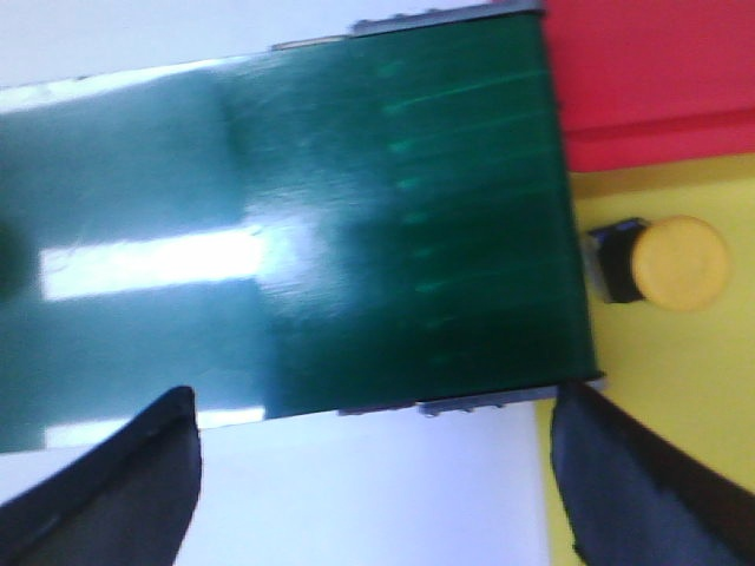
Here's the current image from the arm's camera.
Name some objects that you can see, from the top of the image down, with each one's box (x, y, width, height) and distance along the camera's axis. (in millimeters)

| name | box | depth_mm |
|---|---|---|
| red box | [545, 0, 210, 171] | 304 |
| dark green tray | [0, 13, 596, 437] | 235 |
| yellow board | [538, 154, 217, 412] | 311 |

